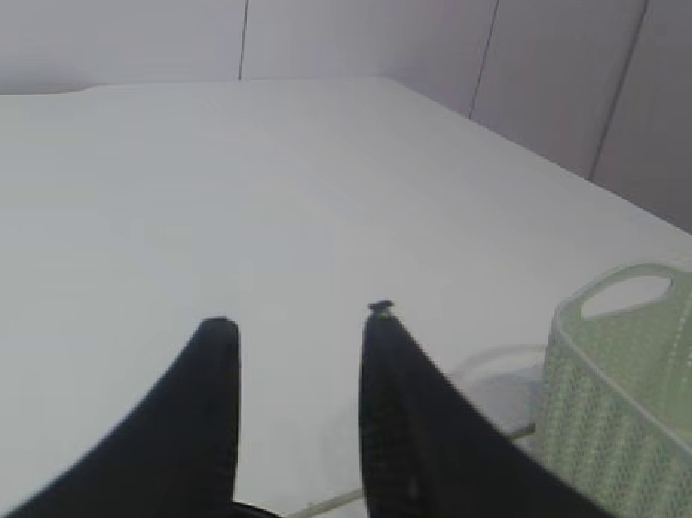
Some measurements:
| the pale green basket at (643, 410) left-right offset | 130 millimeters right. |
| the pale green basket at (643, 410) z distance from camera | 275 millimeters. |
